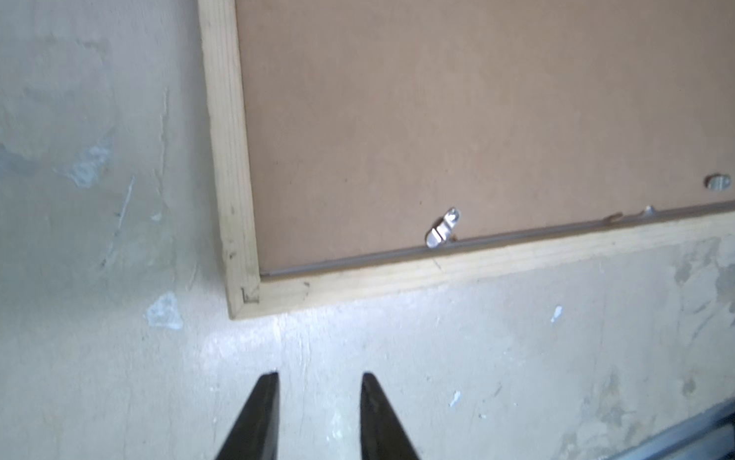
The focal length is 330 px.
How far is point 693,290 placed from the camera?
27.0cm

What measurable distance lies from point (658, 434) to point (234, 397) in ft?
0.979

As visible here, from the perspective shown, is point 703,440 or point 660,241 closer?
point 660,241

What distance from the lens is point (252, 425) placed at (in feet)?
0.243

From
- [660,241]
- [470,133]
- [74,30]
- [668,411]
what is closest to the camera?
[74,30]

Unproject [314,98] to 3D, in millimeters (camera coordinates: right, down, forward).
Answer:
(-26, -59, 154)

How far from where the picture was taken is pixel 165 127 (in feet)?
0.440

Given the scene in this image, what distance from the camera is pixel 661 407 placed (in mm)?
277

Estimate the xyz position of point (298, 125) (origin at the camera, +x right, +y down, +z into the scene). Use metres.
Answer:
(-0.034, -0.047, 0.153)

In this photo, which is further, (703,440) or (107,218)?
(703,440)

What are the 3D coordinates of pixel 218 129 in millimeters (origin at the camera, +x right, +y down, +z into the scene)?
(-69, -43, 141)

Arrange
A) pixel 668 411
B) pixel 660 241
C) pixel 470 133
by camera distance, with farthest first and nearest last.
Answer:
pixel 668 411
pixel 660 241
pixel 470 133

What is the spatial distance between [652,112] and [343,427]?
256mm

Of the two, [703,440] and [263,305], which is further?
[703,440]

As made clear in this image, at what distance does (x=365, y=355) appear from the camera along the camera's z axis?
18.7 centimetres

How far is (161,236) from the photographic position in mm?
141

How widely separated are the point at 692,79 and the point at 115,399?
0.371 meters

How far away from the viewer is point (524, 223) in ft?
0.690

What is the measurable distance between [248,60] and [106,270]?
4.31 inches

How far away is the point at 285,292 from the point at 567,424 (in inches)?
8.25

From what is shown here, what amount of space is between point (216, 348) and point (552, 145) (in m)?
0.211

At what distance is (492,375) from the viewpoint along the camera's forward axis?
22.0 centimetres

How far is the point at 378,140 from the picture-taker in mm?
169
